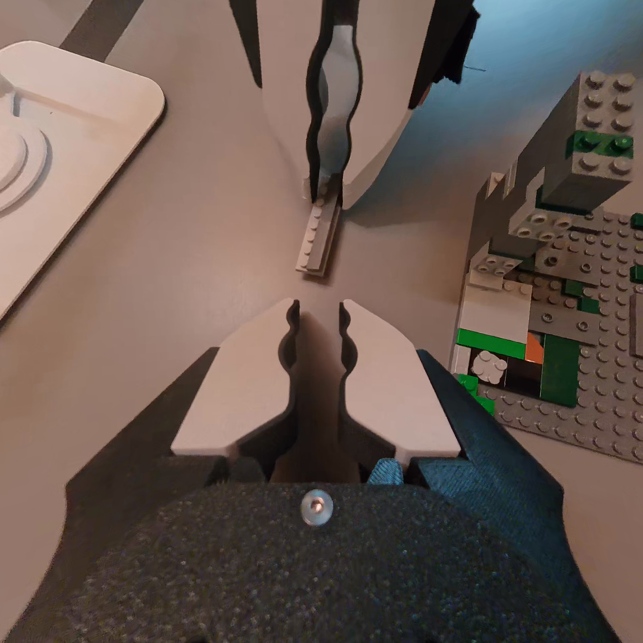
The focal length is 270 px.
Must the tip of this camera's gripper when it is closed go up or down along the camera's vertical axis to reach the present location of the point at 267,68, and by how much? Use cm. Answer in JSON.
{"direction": "up", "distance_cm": 10.0}

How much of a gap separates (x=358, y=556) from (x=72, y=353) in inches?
7.31

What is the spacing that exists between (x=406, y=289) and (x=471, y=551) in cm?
12.4

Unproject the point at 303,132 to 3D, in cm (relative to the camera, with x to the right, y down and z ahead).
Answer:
(-0.8, -9.1, 13.0)

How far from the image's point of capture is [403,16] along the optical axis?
9.7cm

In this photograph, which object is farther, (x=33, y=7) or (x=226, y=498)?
(x=33, y=7)

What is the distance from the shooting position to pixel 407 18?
0.097m

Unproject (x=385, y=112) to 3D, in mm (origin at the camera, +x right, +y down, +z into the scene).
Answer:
(28, -91, 117)

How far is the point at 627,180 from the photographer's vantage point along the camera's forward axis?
7.9 centimetres

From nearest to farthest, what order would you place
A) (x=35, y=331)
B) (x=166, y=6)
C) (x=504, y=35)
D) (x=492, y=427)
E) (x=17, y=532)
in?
1. (x=492, y=427)
2. (x=17, y=532)
3. (x=35, y=331)
4. (x=504, y=35)
5. (x=166, y=6)

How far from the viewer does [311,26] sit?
0.344 ft

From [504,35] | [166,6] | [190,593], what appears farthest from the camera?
[166,6]

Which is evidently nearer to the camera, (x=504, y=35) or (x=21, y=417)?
(x=21, y=417)

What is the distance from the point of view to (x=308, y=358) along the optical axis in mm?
146

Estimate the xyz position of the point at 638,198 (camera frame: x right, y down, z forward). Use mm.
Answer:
(184, -72, 156)

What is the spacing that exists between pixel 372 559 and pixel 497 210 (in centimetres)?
14.6

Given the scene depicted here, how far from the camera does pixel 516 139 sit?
0.565ft

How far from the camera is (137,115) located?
0.193 m

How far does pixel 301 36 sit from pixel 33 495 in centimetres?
24.4

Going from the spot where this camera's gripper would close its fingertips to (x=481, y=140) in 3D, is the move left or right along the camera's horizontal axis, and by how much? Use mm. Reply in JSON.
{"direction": "right", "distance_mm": 104}

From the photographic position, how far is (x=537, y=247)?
115 mm

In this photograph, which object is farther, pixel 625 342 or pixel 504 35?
pixel 504 35

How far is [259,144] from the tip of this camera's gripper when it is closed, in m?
0.126

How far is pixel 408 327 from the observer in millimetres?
147

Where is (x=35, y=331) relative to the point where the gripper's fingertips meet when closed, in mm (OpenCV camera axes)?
(-167, 15, 15)

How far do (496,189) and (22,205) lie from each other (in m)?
0.289

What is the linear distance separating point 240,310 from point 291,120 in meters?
0.099
